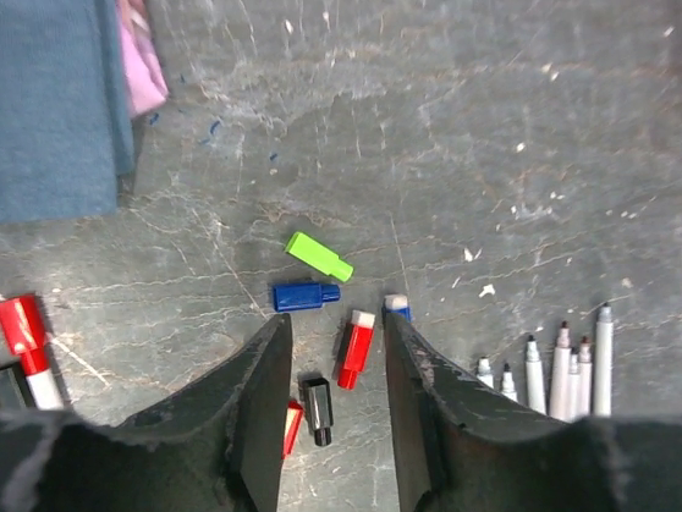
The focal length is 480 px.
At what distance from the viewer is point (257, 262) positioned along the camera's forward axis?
0.242 metres

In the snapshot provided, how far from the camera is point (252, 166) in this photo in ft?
0.791

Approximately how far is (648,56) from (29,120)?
0.367m

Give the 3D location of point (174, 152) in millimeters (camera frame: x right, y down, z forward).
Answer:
(-80, -50, 229)

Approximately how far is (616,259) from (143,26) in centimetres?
31.0

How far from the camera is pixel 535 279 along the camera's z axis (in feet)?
0.970

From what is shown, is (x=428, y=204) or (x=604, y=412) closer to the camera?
(x=428, y=204)

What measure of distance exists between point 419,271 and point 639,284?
0.556 ft

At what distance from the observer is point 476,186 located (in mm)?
282

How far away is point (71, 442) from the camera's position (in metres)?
0.035

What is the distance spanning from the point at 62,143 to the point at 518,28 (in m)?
0.258

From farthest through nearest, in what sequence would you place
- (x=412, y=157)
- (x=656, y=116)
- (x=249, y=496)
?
(x=656, y=116) > (x=412, y=157) > (x=249, y=496)

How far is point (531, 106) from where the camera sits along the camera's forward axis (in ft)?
0.960

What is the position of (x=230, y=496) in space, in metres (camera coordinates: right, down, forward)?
(-0.016, 0.035, 0.069)

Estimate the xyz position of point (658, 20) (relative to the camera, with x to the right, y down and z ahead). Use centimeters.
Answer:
(21.8, -16.2, 32.5)

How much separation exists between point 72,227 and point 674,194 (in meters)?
0.377

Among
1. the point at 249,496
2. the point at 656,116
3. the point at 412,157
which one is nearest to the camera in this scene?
the point at 249,496

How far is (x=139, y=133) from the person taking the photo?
22.4cm

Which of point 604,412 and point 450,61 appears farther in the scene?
point 604,412

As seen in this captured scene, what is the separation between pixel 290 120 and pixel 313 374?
13.3cm

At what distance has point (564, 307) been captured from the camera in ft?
0.994

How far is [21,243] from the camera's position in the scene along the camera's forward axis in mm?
210
